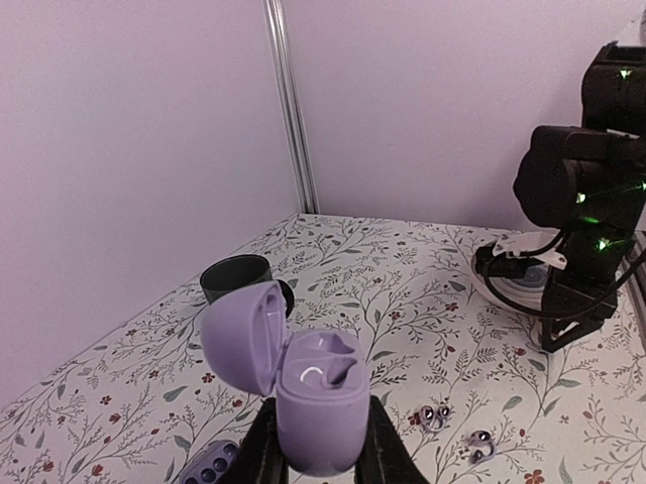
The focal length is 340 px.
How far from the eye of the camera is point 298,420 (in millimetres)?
61

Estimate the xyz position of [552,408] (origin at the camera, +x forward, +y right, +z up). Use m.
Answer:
(0.241, 0.215, -0.159)

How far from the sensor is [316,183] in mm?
852

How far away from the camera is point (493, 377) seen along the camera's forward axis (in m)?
0.298

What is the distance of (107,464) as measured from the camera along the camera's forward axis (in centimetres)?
25.1

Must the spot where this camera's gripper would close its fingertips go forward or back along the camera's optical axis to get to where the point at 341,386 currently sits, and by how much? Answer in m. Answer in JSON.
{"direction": "back", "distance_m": 0.028}

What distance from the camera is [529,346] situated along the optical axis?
1.053 ft

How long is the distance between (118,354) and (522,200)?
52.4 centimetres

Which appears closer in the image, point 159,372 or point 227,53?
point 159,372

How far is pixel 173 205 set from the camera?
1.852ft

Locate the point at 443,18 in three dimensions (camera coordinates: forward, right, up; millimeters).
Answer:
(520, 228, 406)

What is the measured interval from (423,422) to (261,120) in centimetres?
66.2

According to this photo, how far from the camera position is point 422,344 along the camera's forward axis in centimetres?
36.7

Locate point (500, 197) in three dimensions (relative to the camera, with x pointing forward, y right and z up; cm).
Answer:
(61.2, 35.4, 8.0)

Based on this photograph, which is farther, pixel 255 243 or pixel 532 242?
pixel 255 243

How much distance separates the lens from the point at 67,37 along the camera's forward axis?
1.157 ft

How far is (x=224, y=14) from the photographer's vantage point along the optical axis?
1.925 ft

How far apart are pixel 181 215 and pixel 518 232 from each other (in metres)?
0.618

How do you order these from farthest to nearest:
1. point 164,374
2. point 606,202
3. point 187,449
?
point 164,374, point 187,449, point 606,202

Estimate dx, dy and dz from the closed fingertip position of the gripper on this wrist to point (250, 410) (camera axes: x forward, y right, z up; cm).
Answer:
(22.2, -7.1, -12.5)

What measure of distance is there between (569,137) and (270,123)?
667mm

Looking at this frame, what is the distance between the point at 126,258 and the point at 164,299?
0.332 ft

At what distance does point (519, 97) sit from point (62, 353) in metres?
0.873

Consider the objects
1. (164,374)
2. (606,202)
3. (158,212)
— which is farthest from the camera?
(158,212)

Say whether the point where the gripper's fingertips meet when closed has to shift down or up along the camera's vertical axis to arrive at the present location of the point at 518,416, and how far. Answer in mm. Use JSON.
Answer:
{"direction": "down", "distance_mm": 111}

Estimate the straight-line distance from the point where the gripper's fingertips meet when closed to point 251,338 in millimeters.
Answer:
44

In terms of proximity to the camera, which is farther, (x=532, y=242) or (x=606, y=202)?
(x=532, y=242)
